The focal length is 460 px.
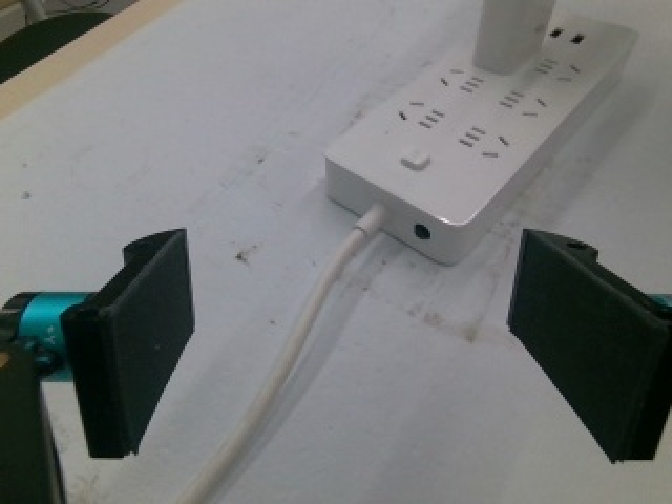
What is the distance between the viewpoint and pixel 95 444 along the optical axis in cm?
7.3

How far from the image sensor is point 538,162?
0.252 m

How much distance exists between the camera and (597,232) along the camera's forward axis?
9.42 inches

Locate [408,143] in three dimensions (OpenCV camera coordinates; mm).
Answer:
(38, -57, 242)

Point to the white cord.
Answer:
[307, 324]

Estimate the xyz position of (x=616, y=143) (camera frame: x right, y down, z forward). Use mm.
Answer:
(167, -65, 280)

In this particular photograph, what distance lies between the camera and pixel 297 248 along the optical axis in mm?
240

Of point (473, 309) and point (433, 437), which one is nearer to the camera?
point (433, 437)

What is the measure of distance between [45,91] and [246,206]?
0.225 metres

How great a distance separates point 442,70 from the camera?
0.285 m

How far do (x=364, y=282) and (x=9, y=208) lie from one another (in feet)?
0.734

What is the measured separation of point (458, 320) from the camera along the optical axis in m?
0.211

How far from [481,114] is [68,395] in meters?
0.250

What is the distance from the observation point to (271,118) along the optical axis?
311 millimetres

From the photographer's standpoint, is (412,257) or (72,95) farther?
(72,95)

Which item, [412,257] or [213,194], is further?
[213,194]

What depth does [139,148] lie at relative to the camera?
0.299m

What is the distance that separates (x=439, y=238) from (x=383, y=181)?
3.9 cm
